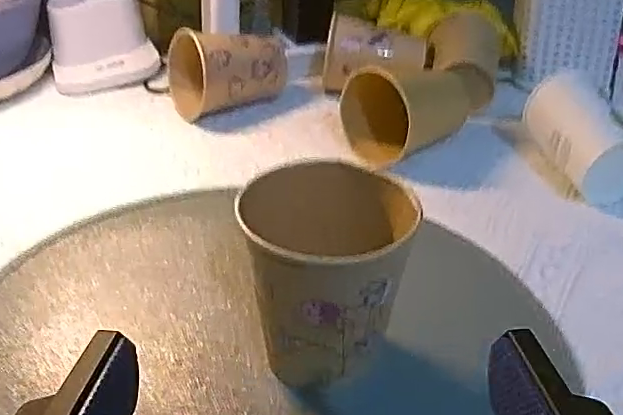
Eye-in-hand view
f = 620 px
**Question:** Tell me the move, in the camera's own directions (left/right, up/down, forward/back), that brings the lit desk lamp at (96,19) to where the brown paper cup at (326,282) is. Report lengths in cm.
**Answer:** 21.2 right, 18.8 down and 32.4 back

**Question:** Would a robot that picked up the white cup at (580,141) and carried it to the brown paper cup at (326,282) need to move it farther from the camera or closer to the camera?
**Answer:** closer

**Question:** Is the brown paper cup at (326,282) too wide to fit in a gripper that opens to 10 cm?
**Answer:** No

